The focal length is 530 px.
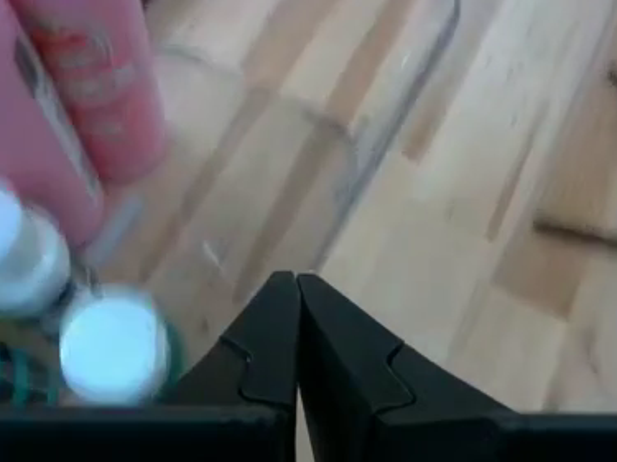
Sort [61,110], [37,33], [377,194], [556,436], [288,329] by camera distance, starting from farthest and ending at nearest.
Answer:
[377,194] → [61,110] → [37,33] → [288,329] → [556,436]

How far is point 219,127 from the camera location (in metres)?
0.282

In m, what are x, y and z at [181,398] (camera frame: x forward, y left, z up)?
(0.059, 0.014, -0.019)

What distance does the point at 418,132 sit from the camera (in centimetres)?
29.5

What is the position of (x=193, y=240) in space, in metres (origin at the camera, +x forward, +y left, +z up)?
(0.256, 0.056, -0.005)

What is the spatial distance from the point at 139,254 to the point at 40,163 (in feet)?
0.267

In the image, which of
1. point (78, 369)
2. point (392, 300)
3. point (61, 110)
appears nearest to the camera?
point (78, 369)

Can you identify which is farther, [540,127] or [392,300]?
[540,127]

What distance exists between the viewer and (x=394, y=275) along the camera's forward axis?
0.261 m

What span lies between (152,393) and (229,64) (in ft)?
0.693

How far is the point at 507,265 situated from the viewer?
27.0cm

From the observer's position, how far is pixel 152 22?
1.003ft

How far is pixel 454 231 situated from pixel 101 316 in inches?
7.39

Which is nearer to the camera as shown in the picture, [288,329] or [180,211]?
[288,329]

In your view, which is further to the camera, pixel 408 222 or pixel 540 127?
pixel 540 127

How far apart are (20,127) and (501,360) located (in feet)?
0.718

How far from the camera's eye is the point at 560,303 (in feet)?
0.870

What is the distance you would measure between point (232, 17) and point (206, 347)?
197 mm

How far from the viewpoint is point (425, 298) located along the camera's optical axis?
0.258 metres

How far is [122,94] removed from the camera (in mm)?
202

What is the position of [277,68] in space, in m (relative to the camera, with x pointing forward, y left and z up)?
(0.302, 0.018, 0.093)

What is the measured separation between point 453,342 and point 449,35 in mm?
184

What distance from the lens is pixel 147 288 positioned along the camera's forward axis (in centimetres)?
24.4
